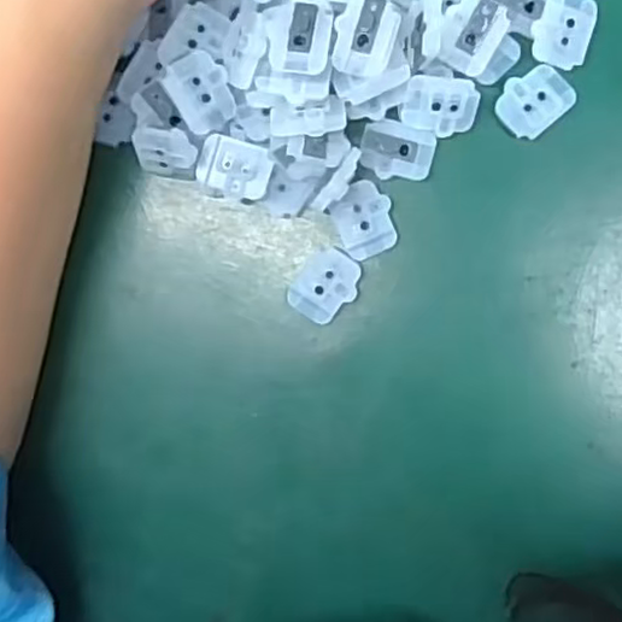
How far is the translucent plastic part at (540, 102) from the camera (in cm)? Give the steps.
Edges: (503, 126), (562, 75)
True size ≈ 2.3 cm
Apparent size = sqrt((562 - 503)^2 + (126 - 75)^2) = 78 px
Focal length ≈ 780 px
Depth = focal length * true size / apparent size = 780 * 2.3 / 78 = 23.0 cm
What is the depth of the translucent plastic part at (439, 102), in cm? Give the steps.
Edges: (399, 107), (478, 107)
True size ≈ 2.3 cm
Apparent size = 478 - 399 = 79 px
Depth = focal length * true size / apparent size = 780 * 2.3 / 79 = 22.7 cm
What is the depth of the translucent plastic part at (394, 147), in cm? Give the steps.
Edges: (359, 144), (437, 144)
True size ≈ 2.3 cm
Apparent size = 437 - 359 = 78 px
Depth = focal length * true size / apparent size = 780 * 2.3 / 78 = 23.0 cm
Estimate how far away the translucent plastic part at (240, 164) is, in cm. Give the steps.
Edges: (198, 159), (270, 181)
True size ≈ 2.2 cm
Apparent size = sqrt((270 - 198)^2 + (181 - 159)^2) = 75 px
Depth = focal length * true size / apparent size = 780 * 2.2 / 75 = 22.9 cm
